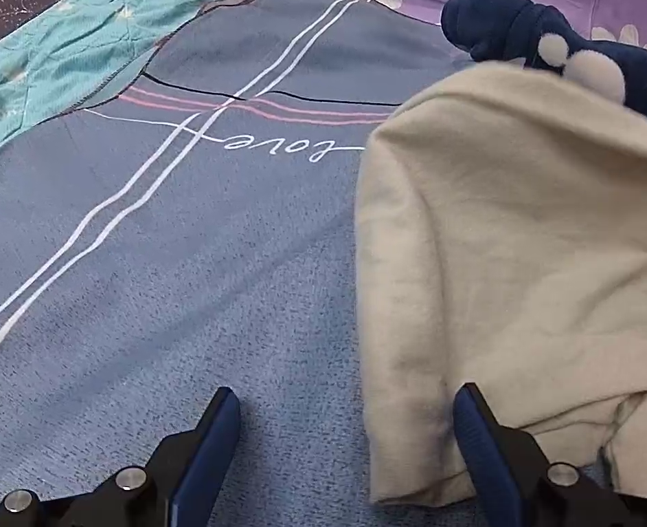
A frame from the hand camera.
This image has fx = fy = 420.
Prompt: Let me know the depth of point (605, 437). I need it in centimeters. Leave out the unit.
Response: 9.7

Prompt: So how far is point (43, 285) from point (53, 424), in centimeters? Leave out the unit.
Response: 6.3

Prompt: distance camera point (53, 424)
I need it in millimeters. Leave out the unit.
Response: 103

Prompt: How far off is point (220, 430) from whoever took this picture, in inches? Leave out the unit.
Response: 3.7

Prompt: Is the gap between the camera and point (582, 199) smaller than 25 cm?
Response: Yep.

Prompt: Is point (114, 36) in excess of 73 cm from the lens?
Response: Nope.

